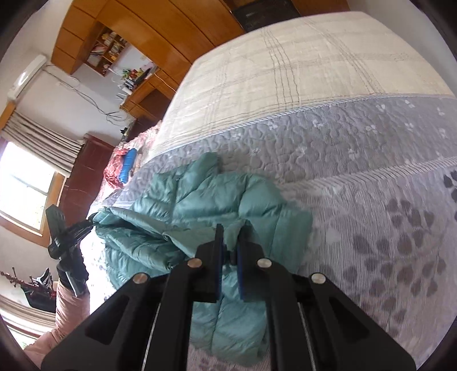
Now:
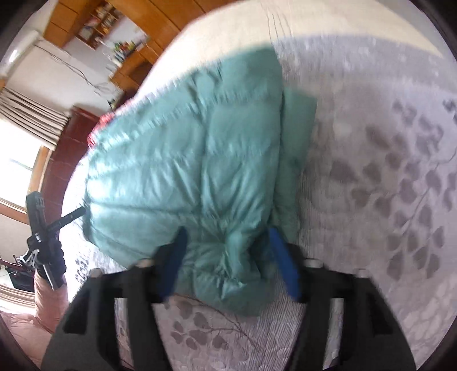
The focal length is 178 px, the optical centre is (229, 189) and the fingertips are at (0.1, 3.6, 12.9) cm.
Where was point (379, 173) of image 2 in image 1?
[356, 274]
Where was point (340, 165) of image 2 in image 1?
[325, 270]
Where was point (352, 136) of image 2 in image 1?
[340, 244]
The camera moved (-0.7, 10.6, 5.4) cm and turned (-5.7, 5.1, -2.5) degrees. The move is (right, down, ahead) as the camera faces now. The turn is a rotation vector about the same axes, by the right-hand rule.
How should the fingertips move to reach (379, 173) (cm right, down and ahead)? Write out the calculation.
Match in image 1: (356, 274)
Lens distortion: too large to triangulate
Estimated depth ~ 11.6 cm
Right of the camera ~ 13.6 cm
Down from the camera ~ -1.5 cm
Offset = (right, down, depth) - fingertips = (13.6, -1.5, 11.6) - (0.1, 3.6, 12.9) = (13.5, -5.1, -1.3) cm
Between the fingers? no
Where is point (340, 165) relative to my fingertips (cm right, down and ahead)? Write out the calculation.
Match in image 1: (325, 270)
Lens distortion: too large to triangulate
Estimated depth ~ 13.8 cm
Right of the camera ~ 10.2 cm
Down from the camera ~ -2.2 cm
Offset = (right, down, depth) - fingertips = (10.2, -2.2, 13.8) - (0.1, 3.6, 12.9) = (10.1, -5.8, 0.9) cm
Between the fingers? no
